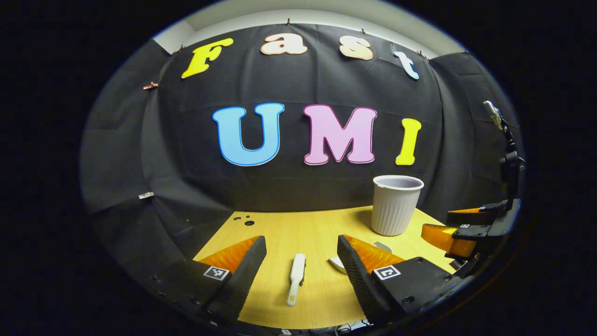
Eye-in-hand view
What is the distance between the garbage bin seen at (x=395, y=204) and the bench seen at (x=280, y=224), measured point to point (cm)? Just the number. 53.9
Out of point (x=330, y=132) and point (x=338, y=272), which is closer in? point (x=338, y=272)
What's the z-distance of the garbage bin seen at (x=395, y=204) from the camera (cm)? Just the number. 45.5
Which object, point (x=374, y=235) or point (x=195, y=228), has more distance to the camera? point (x=195, y=228)
